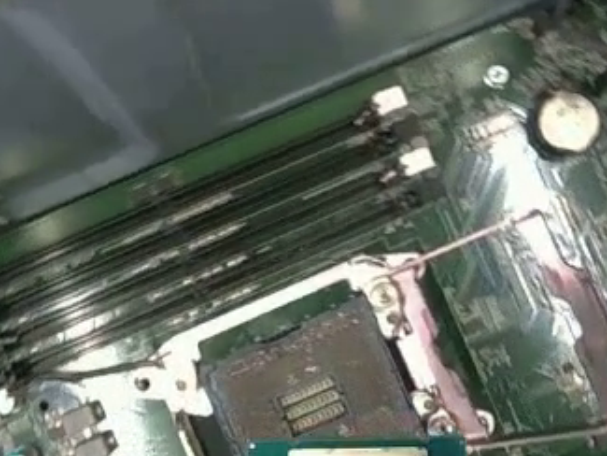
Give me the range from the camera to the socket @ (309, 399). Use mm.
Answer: 236 mm
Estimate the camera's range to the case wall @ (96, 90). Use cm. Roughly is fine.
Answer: 17 cm
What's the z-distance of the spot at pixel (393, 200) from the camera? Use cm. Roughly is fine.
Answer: 24 cm
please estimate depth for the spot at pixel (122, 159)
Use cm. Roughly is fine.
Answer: 23 cm
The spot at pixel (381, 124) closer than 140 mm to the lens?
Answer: No
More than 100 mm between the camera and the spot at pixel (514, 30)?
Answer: Yes
